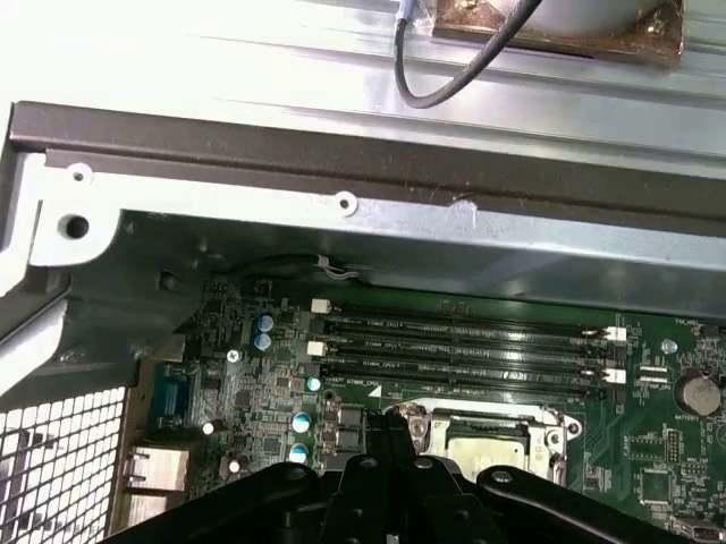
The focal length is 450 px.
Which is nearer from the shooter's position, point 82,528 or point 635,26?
point 82,528

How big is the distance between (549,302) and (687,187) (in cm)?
15.4

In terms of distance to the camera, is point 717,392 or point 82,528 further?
point 717,392

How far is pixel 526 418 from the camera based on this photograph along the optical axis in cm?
23.0

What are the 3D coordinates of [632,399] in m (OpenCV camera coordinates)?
(0.145, 0.063, 0.237)

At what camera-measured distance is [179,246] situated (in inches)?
5.88

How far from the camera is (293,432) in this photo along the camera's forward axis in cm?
22.6

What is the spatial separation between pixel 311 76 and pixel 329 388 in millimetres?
187

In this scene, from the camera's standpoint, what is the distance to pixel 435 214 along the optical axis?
0.287 feet

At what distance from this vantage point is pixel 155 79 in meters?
0.271

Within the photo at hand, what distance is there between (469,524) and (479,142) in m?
0.240

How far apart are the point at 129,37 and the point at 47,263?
0.834 feet

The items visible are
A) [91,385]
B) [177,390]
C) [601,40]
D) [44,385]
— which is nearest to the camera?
[44,385]

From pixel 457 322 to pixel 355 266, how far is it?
65 mm

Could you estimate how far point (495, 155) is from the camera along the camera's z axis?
0.088 meters

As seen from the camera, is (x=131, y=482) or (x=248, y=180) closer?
(x=248, y=180)

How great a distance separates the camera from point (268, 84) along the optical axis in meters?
0.274

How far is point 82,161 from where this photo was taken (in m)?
0.085

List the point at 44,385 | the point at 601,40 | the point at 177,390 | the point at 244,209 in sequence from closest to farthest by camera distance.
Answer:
the point at 244,209 < the point at 44,385 < the point at 177,390 < the point at 601,40

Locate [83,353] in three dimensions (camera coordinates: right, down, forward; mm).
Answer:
(-75, 20, 120)

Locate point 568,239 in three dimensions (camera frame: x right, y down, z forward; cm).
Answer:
(4.1, -0.8, 8.9)

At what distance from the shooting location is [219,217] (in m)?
0.086

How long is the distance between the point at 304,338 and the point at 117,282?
0.123 meters
